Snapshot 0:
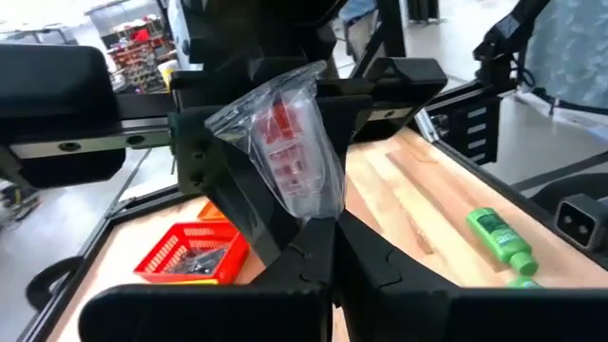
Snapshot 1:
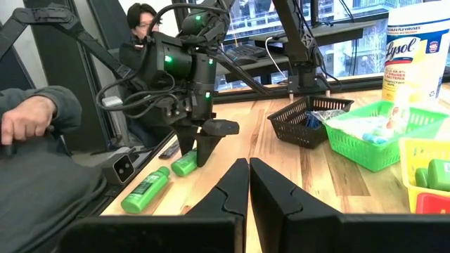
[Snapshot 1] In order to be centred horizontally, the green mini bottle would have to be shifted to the right.
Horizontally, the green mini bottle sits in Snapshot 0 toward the right.
